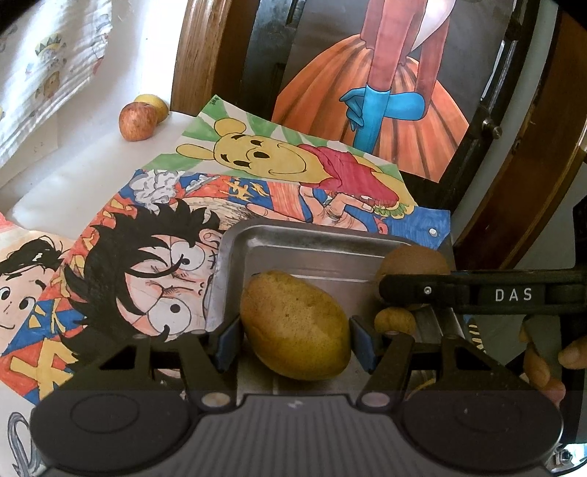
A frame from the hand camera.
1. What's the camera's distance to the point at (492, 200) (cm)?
71.4 centimeters
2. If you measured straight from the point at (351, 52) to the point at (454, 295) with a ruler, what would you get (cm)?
66.6 centimeters
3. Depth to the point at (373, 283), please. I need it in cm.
22.0 centimeters
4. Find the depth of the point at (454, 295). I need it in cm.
12.6 centimeters
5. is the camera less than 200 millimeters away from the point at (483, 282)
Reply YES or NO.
YES
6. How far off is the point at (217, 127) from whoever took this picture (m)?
0.400 meters
